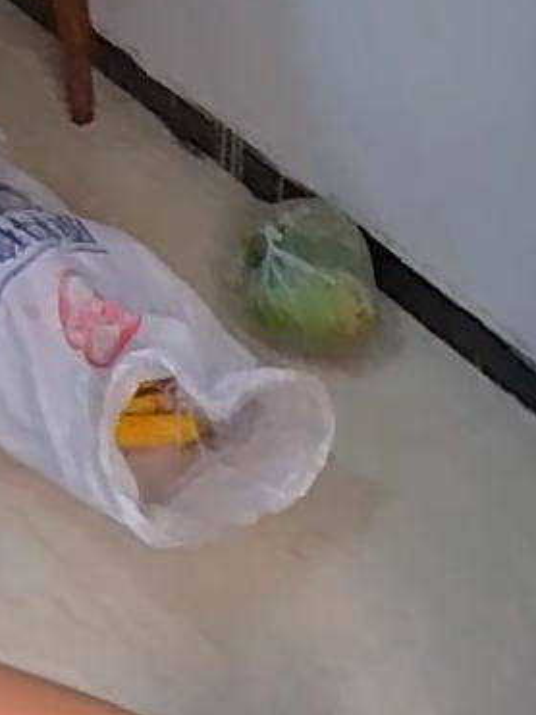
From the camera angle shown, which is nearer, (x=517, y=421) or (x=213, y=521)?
(x=213, y=521)

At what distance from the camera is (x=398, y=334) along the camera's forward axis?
202.8 cm

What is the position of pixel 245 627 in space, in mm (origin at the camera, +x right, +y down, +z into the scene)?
(-34, 418, 1767)

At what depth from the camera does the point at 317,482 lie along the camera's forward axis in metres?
1.753

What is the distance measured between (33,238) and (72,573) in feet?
1.708

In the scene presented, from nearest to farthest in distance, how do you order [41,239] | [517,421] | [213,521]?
[213,521], [41,239], [517,421]

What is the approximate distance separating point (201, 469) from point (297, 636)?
0.975 feet

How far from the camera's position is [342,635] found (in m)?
1.730

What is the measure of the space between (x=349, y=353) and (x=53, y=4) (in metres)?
0.972

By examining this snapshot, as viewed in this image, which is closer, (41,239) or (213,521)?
(213,521)

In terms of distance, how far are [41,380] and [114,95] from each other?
3.157 feet

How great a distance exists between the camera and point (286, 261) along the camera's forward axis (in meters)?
1.996

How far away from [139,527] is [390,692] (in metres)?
0.482

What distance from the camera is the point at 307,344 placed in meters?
2.012

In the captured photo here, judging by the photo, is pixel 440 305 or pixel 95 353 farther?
pixel 440 305

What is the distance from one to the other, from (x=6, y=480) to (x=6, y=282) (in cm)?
33.4

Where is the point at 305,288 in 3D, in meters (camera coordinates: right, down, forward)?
(0.064, -0.117, 1.991)

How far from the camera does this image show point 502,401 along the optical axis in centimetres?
200.7

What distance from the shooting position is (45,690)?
1.496 ft

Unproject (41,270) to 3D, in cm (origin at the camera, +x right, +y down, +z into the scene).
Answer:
(-31.8, -12.0, 164.1)

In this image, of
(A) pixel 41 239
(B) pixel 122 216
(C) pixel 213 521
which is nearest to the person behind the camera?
(C) pixel 213 521

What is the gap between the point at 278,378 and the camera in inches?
67.89

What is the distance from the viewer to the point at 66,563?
1.799 m
